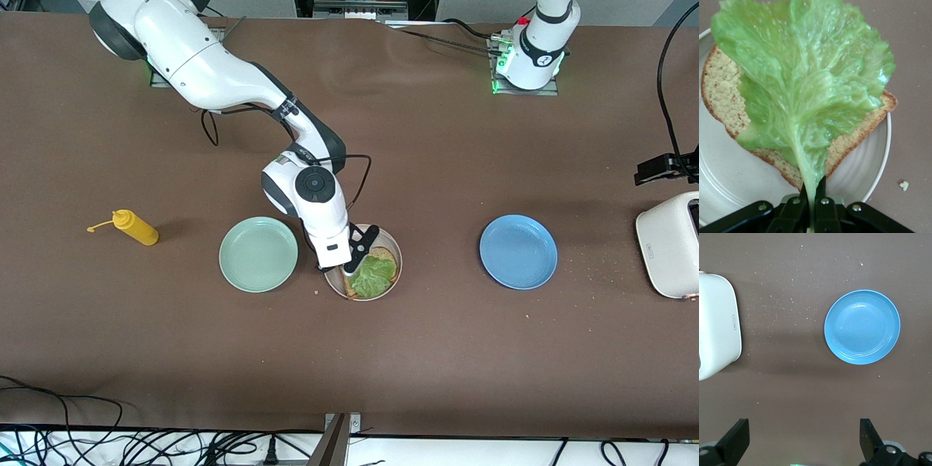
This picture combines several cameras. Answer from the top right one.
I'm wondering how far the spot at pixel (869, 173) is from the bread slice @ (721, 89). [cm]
14.8 cm

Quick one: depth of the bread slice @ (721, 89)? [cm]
16.7 cm

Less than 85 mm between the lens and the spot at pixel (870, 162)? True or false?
False

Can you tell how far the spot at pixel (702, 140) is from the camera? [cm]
18.5 cm

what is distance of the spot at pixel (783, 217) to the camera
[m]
0.101 m

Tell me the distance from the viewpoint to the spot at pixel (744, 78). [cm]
12.1 cm

